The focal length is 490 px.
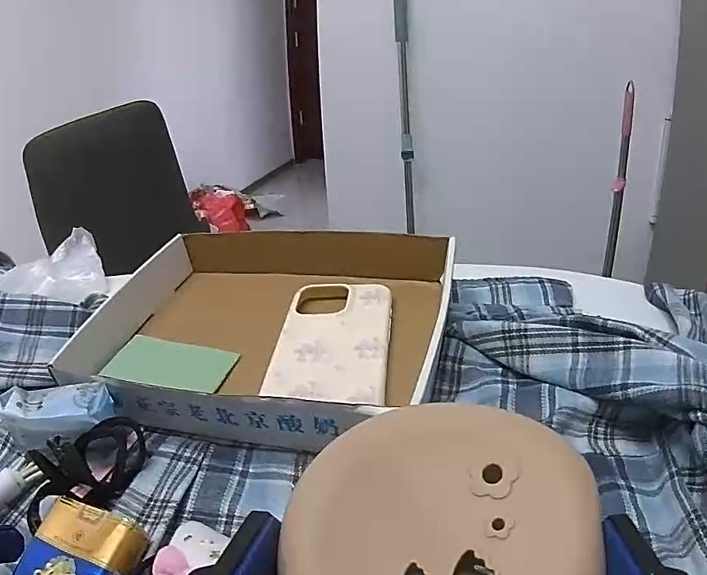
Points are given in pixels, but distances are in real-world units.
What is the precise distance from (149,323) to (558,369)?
0.305 m

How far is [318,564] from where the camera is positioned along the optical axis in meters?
0.094

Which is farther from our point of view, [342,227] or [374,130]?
[342,227]

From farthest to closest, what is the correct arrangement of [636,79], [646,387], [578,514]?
[636,79]
[646,387]
[578,514]

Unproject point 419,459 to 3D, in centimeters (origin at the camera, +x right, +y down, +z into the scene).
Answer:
(1.6, 4.1, 11.2)

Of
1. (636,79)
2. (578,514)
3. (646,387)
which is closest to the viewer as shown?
(578,514)

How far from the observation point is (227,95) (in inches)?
120.61

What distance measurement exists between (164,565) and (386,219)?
1.314m

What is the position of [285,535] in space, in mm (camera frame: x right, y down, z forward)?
(-17, 56, 102)

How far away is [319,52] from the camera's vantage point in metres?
1.256

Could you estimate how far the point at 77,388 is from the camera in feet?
0.804

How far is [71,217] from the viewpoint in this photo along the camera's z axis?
38.88 inches

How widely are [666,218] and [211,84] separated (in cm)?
273.6

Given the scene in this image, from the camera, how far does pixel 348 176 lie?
4.592ft

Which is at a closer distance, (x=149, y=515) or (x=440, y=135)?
(x=149, y=515)

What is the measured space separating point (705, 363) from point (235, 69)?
3458 mm

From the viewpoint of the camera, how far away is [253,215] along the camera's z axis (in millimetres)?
3009

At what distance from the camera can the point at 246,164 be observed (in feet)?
11.231

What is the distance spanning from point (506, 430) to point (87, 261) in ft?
1.602

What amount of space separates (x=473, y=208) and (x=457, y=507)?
1.305 meters

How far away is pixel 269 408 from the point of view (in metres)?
0.229

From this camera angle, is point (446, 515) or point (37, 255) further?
point (37, 255)

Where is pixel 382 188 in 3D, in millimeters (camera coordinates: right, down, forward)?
(78, -284, 1388)
